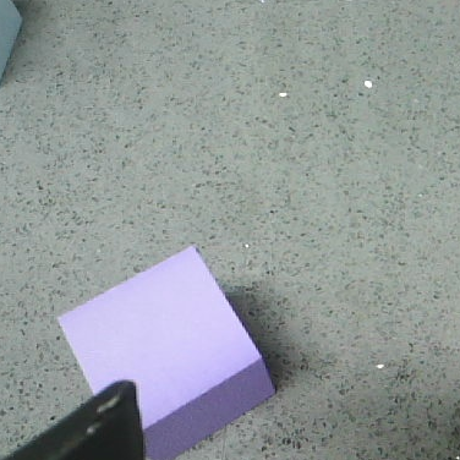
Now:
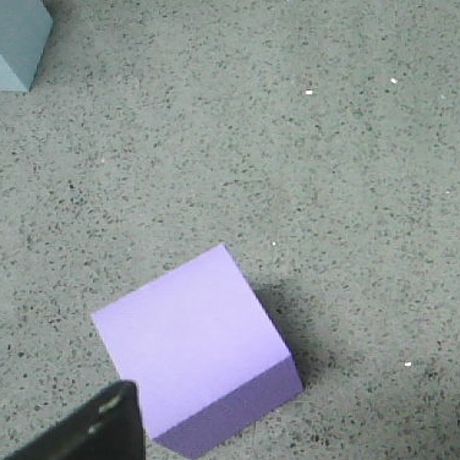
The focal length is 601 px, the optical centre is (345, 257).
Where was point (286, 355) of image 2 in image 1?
[257, 358]
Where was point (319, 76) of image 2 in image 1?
[293, 78]
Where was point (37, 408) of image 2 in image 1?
[2, 412]
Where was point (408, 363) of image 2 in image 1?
[380, 365]
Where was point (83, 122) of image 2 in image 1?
[53, 122]
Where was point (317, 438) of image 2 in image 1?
[288, 441]
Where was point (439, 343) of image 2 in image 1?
[411, 345]
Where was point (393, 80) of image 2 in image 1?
[367, 83]
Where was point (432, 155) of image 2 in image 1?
[405, 159]
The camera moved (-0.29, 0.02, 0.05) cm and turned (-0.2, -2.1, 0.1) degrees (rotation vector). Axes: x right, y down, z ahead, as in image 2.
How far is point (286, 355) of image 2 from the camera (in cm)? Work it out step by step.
In image 1: (257, 358)
Lens distortion: small
With the camera's turn undone = (257, 358) rotated by (0.2, 2.1, -0.1) degrees = (280, 356)
Disparity in x = 280 - 286 = -6 px, too small to triangulate
Depth ~ 24.0 cm
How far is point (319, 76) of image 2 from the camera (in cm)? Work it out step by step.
In image 1: (293, 78)
Lens distortion: small
With the camera's turn undone = (293, 78) rotated by (0.2, 2.1, -0.1) degrees = (315, 76)
Disparity in x = 315 - 319 = -4 px, too small to triangulate
Depth ~ 37.7 cm
